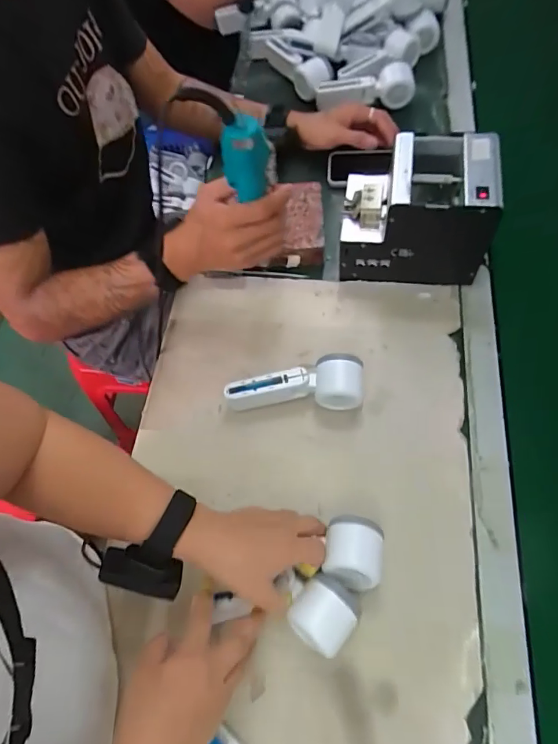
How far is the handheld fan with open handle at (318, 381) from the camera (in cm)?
55.2
